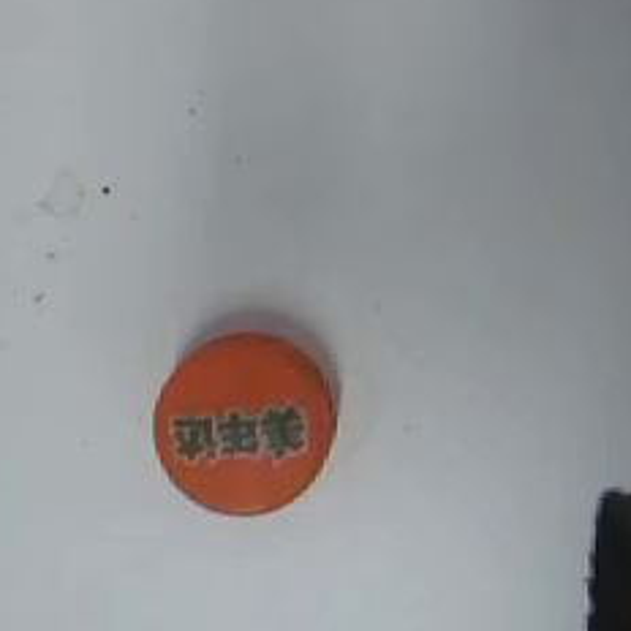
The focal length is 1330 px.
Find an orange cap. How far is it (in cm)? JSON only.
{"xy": [246, 406], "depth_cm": 21.2}
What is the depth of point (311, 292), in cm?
21.9
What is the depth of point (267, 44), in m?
0.21
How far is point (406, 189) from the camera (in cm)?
21.4
